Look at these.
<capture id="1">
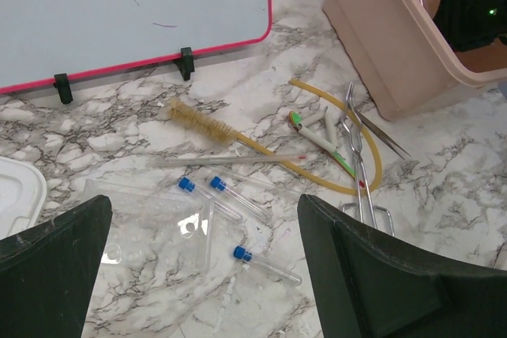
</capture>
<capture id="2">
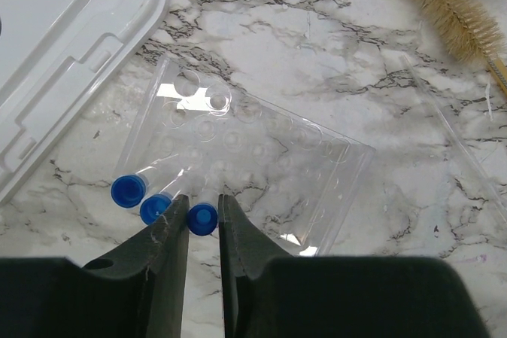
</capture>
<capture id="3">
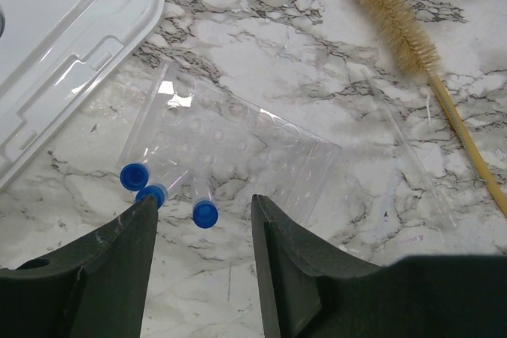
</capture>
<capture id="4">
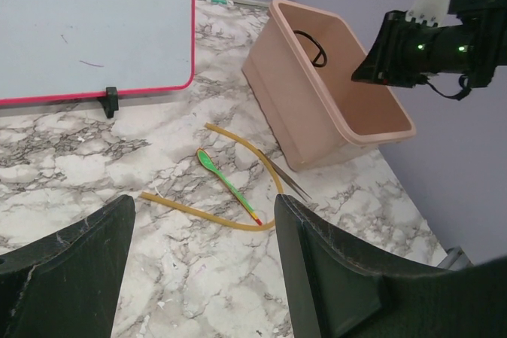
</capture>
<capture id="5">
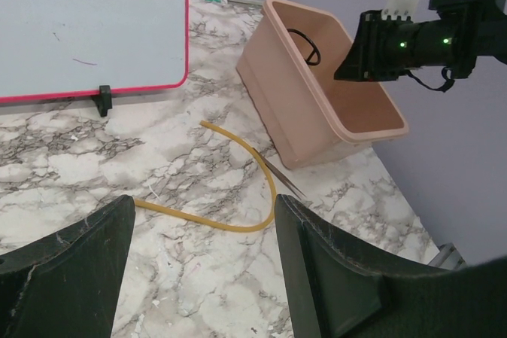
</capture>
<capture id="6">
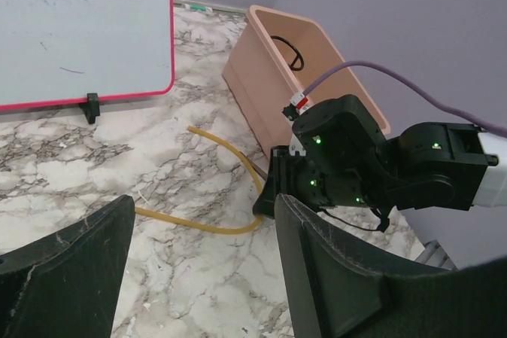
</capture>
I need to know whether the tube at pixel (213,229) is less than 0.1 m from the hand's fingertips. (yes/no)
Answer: No.
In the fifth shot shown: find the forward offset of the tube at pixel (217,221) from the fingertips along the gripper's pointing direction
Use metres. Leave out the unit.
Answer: 0.146
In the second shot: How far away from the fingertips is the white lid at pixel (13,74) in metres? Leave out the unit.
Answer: 0.150
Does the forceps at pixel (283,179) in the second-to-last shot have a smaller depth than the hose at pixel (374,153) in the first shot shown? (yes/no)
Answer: No.
